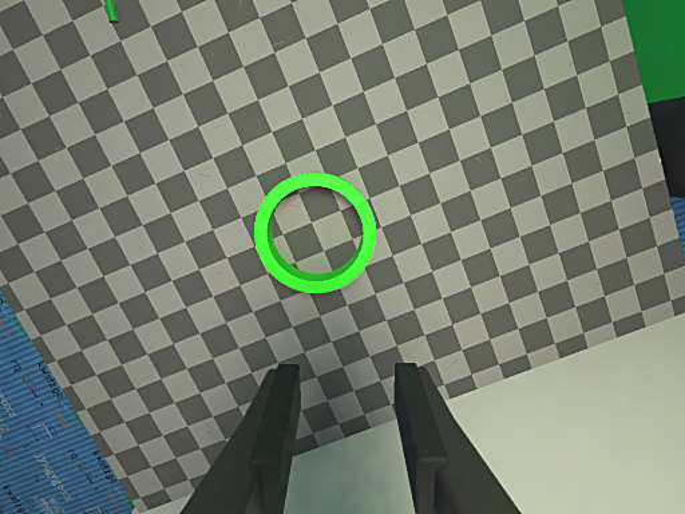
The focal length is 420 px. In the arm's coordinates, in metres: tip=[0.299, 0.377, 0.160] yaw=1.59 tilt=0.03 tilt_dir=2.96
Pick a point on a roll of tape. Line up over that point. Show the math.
Roll of tape: at (301, 276)
Spot straight below the gripper: (343, 230)
Error right in the picture ≈ -0.035 m
Error up in the picture ≈ -0.035 m
Picture right, in the arm's axes = (cos(yaw), sin(yaw)) = (cos(1.59), sin(1.59)) = (-0.019, 1.000)
Picture up, in the arm's axes = (-sin(yaw), cos(yaw)) = (-1.000, -0.019)
Move = error right * picture right + error up * picture up = -0.035 * (-0.019, 1.000) + (-0.035) * (-1.000, -0.019) = (0.036, -0.034) m
Goal = tip + move = (0.299, 0.377) + (0.036, -0.034) = (0.335, 0.343) m
Length of the move = sqrt(0.036^2 + (-0.034)^2) = 0.050 m
Lined up already (within 0.02 m)? 0.050 >= 0.02, so no
